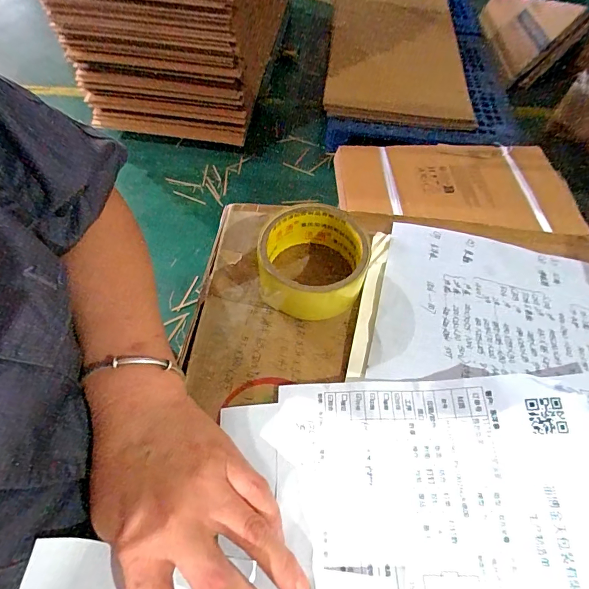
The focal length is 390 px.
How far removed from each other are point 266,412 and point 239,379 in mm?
34

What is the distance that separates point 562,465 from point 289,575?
0.592 ft

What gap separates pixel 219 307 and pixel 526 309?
0.259m

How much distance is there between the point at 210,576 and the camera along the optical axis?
193 millimetres

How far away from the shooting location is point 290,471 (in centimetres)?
26.0

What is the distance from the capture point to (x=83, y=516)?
0.242m

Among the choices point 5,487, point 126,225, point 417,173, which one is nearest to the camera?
point 5,487

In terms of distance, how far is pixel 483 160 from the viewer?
127.7 cm

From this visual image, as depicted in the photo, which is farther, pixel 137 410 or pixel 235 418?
pixel 235 418

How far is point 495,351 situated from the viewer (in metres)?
0.306

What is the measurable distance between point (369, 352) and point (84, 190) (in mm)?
244

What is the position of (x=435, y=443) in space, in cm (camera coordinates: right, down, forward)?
(9.7, 10.2, 26.5)

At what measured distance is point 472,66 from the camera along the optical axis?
2242 mm

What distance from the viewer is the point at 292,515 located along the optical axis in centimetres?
24.8

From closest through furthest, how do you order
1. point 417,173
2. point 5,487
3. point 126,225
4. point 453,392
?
1. point 5,487
2. point 453,392
3. point 126,225
4. point 417,173

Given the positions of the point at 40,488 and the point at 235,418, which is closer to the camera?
the point at 40,488

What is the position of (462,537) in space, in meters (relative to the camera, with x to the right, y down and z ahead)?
(0.103, 0.149, 0.237)

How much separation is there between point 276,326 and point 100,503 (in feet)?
0.547

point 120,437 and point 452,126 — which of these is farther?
point 452,126

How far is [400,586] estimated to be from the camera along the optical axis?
0.228 meters

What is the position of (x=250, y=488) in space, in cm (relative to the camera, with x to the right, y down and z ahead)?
(-2.6, 11.5, 22.9)

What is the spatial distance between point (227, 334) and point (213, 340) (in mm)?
12

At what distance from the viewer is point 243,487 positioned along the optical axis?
22.9 cm
